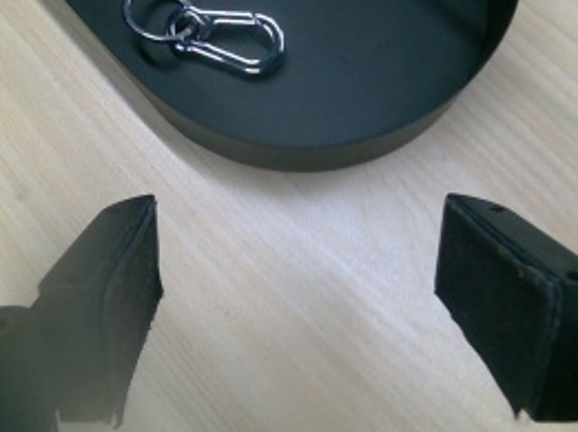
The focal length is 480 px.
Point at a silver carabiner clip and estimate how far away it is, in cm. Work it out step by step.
Position in the image: (193, 23)
Edge pixels: (124, 2), (282, 53)
Apparent size = √((282 − 124)² + (53 − 2)²) = 166 px
Real size ≈ 7.2 cm
Depth = focal length × real size / apparent size = 480 × 7.2 / 166 = 20.8 cm
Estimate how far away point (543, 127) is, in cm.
18.2
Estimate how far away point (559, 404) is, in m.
0.073
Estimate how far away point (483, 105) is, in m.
0.186
